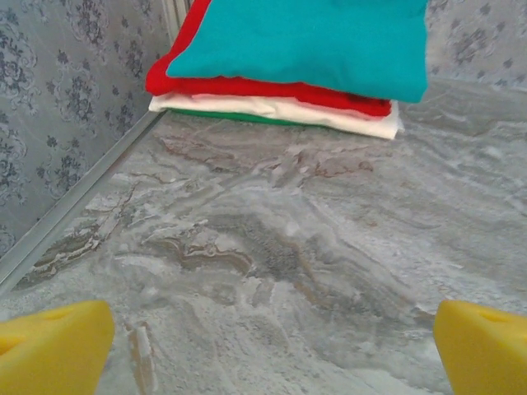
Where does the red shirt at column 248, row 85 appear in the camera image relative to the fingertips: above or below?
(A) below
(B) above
B
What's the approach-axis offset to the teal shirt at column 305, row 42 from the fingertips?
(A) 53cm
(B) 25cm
B
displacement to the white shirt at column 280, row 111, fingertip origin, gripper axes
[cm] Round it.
1cm right / 1cm up / 28cm forward
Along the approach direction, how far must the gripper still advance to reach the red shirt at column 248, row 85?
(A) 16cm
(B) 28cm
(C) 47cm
B
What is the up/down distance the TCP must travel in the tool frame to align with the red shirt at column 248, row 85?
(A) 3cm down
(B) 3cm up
B
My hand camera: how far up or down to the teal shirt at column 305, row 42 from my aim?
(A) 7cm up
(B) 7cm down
A
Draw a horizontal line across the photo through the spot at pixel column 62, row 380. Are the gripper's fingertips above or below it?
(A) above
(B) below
A
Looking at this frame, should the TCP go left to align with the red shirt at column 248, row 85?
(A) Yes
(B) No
A
